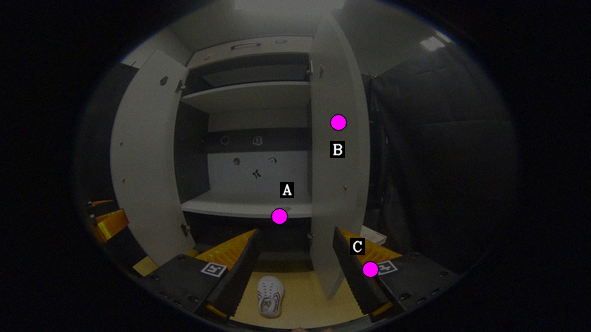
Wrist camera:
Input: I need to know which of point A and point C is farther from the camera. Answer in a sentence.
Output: It's point A.
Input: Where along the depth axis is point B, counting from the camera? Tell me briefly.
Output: Close to 20.1 cm.
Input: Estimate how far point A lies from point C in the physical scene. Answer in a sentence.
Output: They're about 37.4 cm apart.
